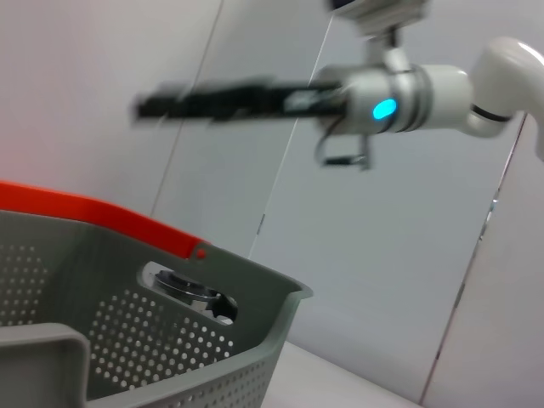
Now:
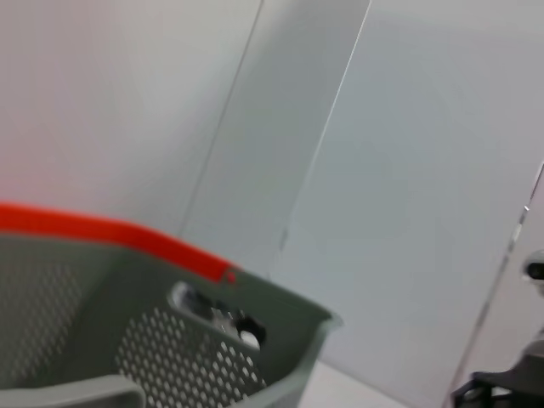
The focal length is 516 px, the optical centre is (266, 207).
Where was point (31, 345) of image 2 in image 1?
out of view
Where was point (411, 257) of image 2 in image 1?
[388, 239]
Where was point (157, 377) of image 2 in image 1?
[129, 360]
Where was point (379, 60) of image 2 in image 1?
[353, 44]
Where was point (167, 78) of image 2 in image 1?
[133, 55]
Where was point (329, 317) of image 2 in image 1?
[299, 289]
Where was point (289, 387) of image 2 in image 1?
[256, 355]
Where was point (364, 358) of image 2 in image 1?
[343, 342]
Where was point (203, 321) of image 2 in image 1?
[174, 300]
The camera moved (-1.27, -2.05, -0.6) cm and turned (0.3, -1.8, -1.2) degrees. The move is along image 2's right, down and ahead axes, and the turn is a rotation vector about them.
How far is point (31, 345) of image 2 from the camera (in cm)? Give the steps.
Same point in image 1: out of view, so can't triangulate
Estimated depth: about 46.8 cm
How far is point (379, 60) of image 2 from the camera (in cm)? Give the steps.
Same point in image 1: (353, 44)
Lens distortion: small
Corrected for the turn = (353, 44) rotated by (-0.3, 1.8, 1.2) degrees = (373, 48)
Parallax in y = 48 - 60 = -12 px
Pixels from centre = 48 - 207 = -159 px
Depth = (focal length * move down - pixels from centre * move ahead) / parallax = (516 * (-2.05) - (-159) * (-0.6)) / (-12) = (-1057.8 - 95.4) / (-12) = -1153.2 / (-12) = 96.1 cm
